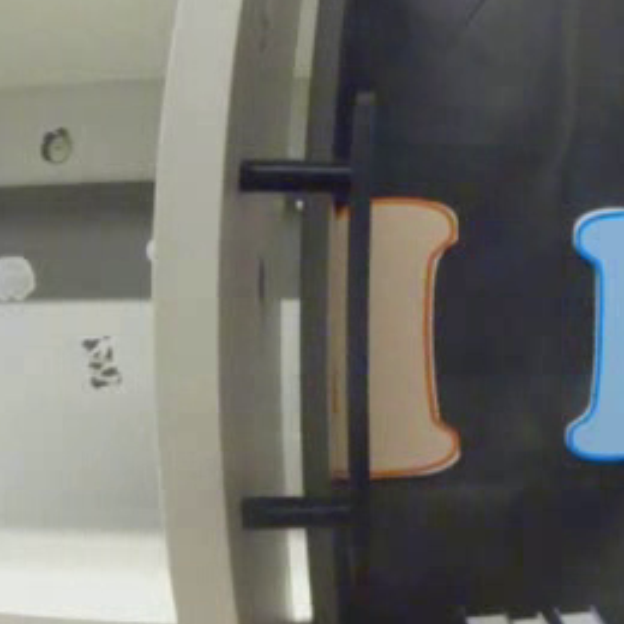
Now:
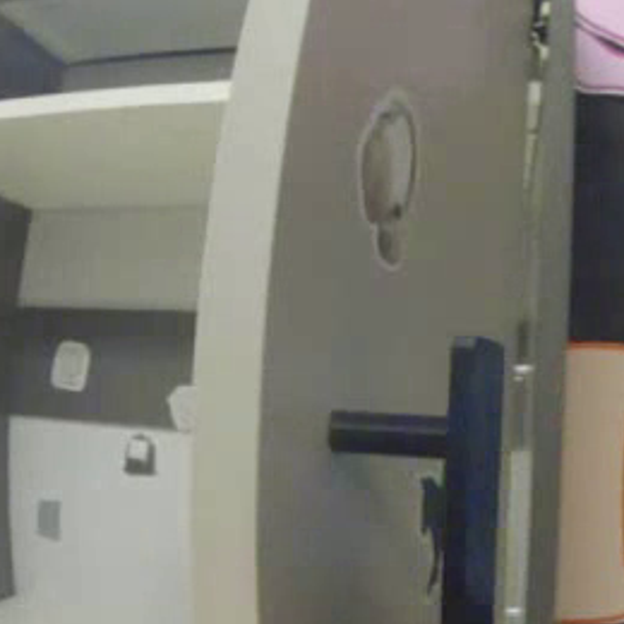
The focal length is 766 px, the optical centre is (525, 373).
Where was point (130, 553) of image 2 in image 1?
out of view
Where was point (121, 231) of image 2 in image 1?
out of view
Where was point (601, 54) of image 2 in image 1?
out of view
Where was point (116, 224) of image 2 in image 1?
out of view
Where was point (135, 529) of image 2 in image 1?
out of view
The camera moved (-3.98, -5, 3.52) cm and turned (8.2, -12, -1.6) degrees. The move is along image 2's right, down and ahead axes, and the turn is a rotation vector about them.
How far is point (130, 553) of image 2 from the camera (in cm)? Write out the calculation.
Match in image 1: out of view, so can't triangulate
Depth: about 62.6 cm
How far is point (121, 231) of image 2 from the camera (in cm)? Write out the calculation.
Match in image 1: out of view, so can't triangulate
Depth: about 63.5 cm
